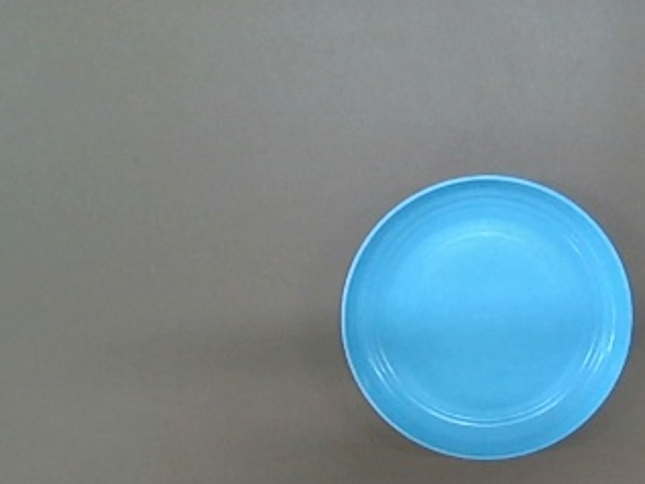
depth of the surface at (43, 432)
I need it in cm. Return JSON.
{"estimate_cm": 60.4}
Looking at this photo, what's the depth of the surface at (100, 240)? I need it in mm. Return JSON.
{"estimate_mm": 582}
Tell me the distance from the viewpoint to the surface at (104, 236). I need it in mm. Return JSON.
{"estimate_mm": 581}
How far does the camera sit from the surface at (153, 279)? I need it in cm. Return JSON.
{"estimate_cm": 57.9}
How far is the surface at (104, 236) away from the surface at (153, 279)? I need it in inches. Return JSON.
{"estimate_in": 1.7}
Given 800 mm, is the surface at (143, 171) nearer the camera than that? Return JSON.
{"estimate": true}
